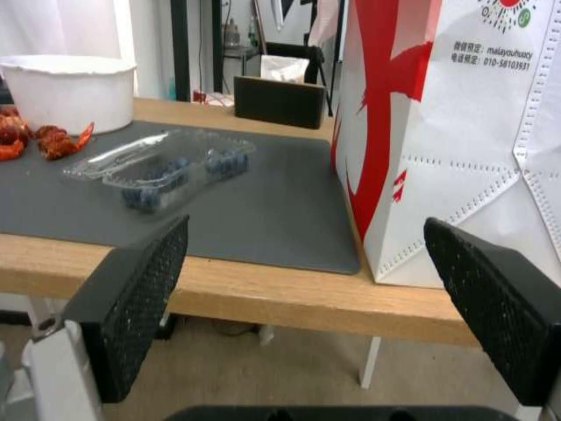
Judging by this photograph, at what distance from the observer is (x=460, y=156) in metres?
0.21

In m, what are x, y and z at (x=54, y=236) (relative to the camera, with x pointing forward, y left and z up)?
(0.296, 0.240, -0.018)

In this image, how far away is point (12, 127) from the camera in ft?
1.46

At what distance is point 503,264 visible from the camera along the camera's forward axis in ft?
0.27

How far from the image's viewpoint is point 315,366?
46.10 inches

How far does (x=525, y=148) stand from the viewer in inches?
8.31

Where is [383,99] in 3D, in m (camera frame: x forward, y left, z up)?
(0.244, -0.089, 0.075)

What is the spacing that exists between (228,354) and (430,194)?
3.624 feet

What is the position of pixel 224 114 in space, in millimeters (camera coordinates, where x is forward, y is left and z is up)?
(755, 152, 198)

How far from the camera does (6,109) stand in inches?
20.94

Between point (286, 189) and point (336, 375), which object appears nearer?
point (286, 189)

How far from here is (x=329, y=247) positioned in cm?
30.4

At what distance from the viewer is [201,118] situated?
2.284 ft

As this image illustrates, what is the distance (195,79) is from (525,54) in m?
1.14

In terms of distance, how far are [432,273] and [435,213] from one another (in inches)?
1.79

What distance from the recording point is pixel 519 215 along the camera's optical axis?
0.747ft

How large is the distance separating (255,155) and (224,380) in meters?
0.82

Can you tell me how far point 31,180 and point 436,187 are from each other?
1.621 feet

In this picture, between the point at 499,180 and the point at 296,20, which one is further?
the point at 296,20

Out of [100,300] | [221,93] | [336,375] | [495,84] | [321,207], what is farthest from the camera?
[221,93]

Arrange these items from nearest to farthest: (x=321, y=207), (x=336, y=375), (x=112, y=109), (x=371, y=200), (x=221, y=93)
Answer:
(x=371, y=200) → (x=321, y=207) → (x=112, y=109) → (x=336, y=375) → (x=221, y=93)

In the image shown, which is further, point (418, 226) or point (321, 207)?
point (321, 207)
